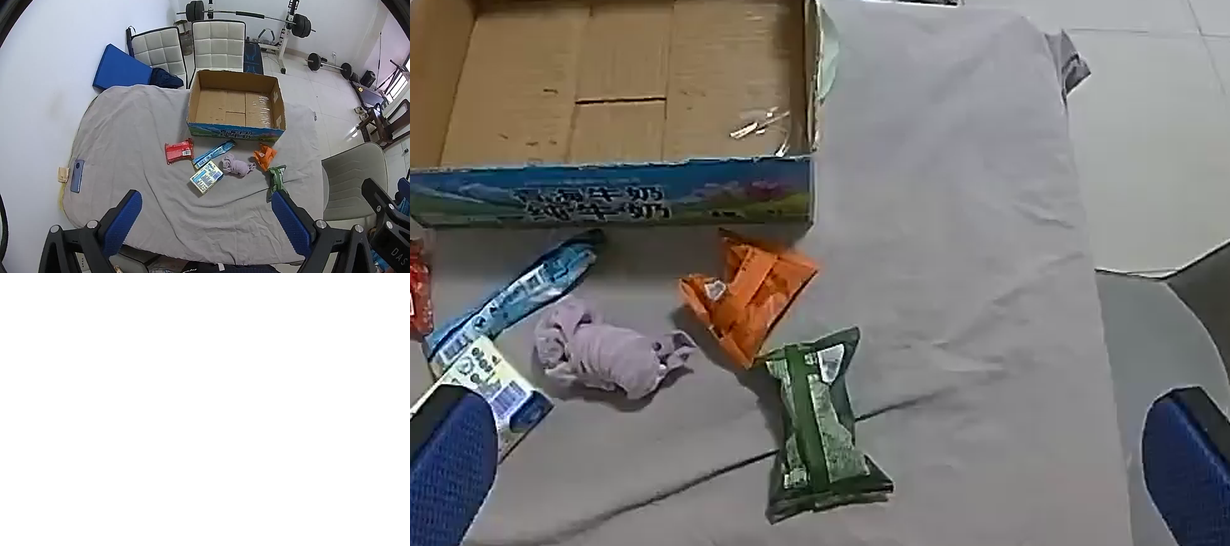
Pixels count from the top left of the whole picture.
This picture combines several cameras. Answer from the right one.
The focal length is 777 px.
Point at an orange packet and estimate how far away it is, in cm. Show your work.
Pixel: (751, 295)
Edge pixels: (710, 333), (770, 243)
Size in pixels = sqrt((770 - 710)**2 + (333 - 243)**2) = 108 px
True size ~ 7.4 cm
Depth = focal length * true size / size in pixels = 777 * 7.4 / 108 = 53.2 cm
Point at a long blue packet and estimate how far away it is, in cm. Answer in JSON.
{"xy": [518, 297], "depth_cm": 52.8}
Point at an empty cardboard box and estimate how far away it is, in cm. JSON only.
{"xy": [613, 71], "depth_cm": 63.4}
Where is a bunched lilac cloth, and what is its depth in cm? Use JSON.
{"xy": [607, 351], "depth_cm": 49.0}
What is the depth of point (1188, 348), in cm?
81.5
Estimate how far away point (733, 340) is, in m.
0.51
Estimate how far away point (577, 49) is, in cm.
64.5
